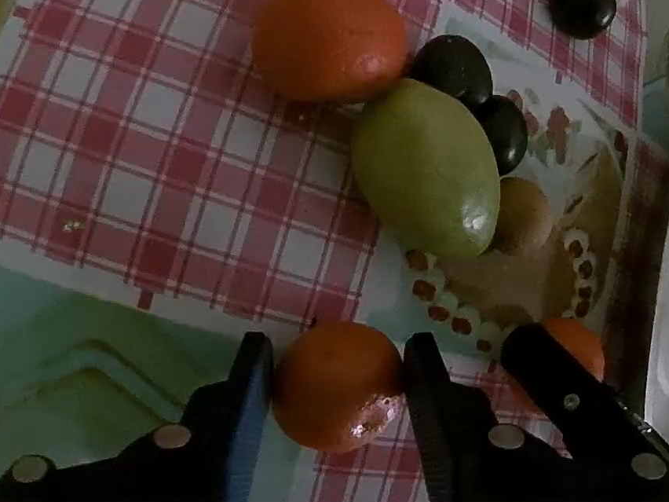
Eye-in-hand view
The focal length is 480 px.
<question>If the items were numbered upward starting from the bottom of the picture, which of the orange fruit at (326, 39) or the green fruit at (422, 159) gets the larger number?</question>
<answer>the orange fruit</answer>
<question>If rows were numbered upward starting from the bottom edge, which of the orange fruit at (326, 39) or the green fruit at (422, 159) would be in a higher-numbered row?</question>
<answer>the orange fruit</answer>
